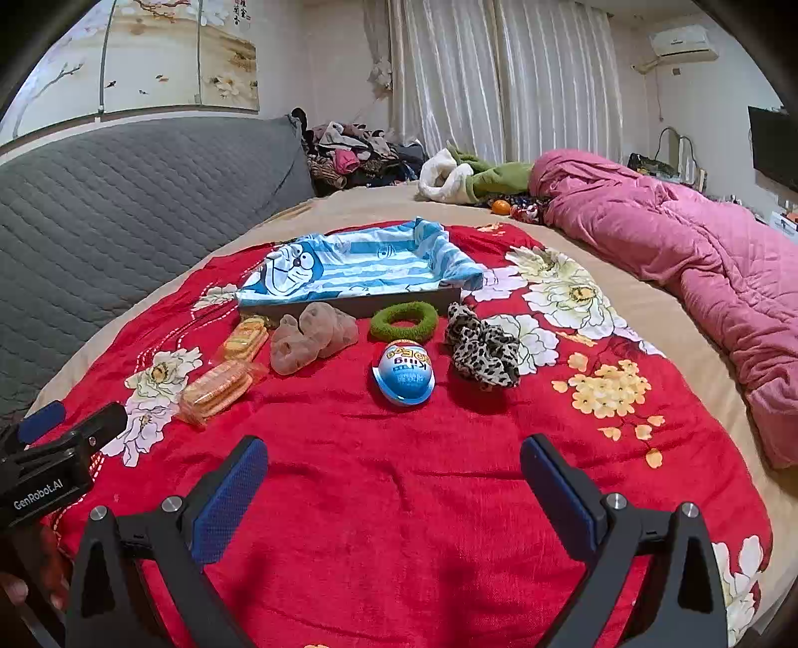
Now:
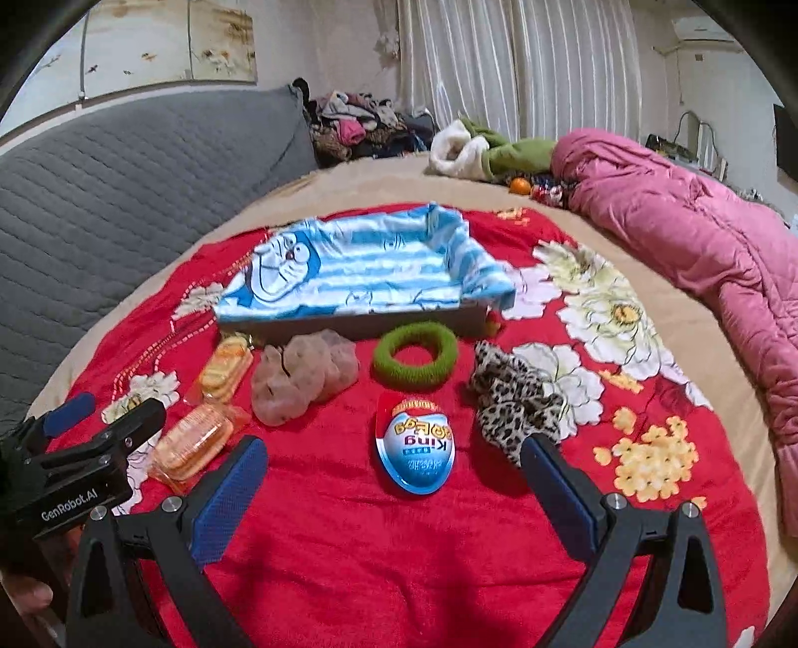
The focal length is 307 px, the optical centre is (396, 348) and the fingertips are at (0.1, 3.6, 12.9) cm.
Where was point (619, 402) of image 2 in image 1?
[573, 350]
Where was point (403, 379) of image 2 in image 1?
[393, 336]
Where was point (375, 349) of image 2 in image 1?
[371, 320]
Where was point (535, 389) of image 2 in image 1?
[496, 333]
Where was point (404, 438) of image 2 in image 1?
[393, 360]
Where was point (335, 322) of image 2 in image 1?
[339, 302]
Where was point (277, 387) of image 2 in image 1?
[293, 342]
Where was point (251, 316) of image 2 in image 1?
[268, 300]
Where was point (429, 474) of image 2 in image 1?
[414, 386]
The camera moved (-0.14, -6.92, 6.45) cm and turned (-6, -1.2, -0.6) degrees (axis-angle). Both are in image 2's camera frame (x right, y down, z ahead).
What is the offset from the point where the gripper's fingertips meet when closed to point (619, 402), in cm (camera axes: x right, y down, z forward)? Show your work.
In image 1: (573, 350)
Lens distortion: too large to triangulate
Depth ≈ 20.2 cm
Right of the camera ≈ 18.4 cm
Down from the camera ≈ 4.4 cm
Offset = (right, down, depth) - fingertips = (18.4, 4.4, 20.2) - (0.1, 3.6, 12.9) = (18.3, 0.8, 7.3) cm
Is that point where the fingertips would close? no
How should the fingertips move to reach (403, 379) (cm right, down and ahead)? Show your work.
In image 1: (393, 336)
Lens distortion: small
With the camera's turn undone = (393, 336) rotated by (6, 1.2, 0.6) degrees = (400, 304)
Parallax in y = 304 - 379 = -75 px
Pixels from centre = 304 - 348 = -44 px
Depth = (focal length × move down - pixels from centre × move ahead) / parallax = (307 × (-6.92) - (-44) × 6.45) / (-75) = (-2124.44 - (-283.8)) / (-75) = -1840.64 / (-75) = 24.5 cm
Right of the camera = (x - centre x) × depth / focal length = (403 - 396) × 24.5 / 307 = 0.6 cm
Down from the camera = (y - centre y) × depth / focal length = (379 - 348) × 24.5 / 307 = 2.5 cm
Offset = (right, down, depth) - fingertips = (0.6, 2.5, 24.5) - (0.1, 3.6, 12.9) = (0.5, -1.1, 11.6) cm
Is that point where the fingertips would close? no
